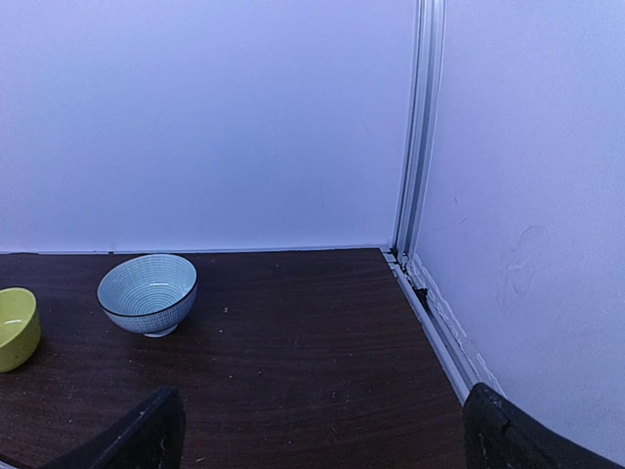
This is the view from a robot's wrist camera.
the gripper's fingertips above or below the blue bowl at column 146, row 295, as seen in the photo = below
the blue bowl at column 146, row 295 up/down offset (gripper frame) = down: 11 cm
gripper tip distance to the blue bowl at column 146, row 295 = 31 cm
